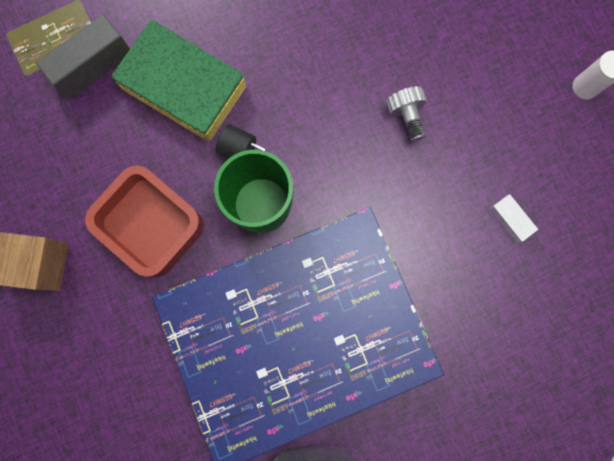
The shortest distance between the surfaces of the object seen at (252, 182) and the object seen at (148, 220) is 1.2in.
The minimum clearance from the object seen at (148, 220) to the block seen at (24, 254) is 1.3in.
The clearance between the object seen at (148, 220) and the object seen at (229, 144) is 2.2in.
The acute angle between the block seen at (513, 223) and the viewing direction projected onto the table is 35°.
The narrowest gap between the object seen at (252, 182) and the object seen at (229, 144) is 0.3in.
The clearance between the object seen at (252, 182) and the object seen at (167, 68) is 2.1in.
